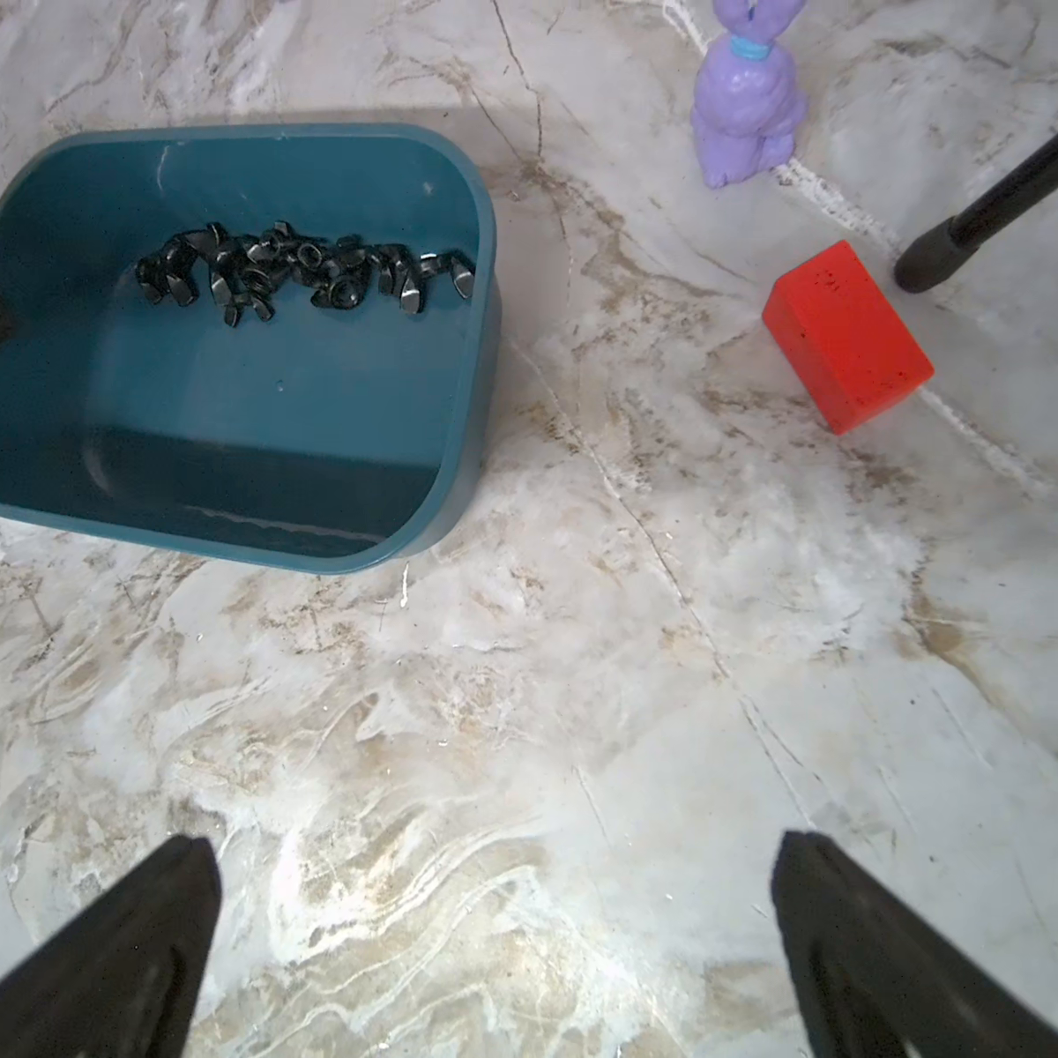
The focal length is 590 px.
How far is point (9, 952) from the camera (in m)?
0.294
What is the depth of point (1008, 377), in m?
0.224
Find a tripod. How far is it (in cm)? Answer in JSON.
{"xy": [1040, 157], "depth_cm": 18.1}
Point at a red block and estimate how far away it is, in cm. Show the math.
Location: (845, 334)
Opposite edges: (798, 266), (889, 408)
Apparent size = √((889 − 798)² + (408 − 266)²) = 169 px
Actual size ≈ 5.8 cm
Depth = focal length × actual size / apparent size = 590 × 5.8 / 169 = 20.2 cm
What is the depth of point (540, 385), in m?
0.267
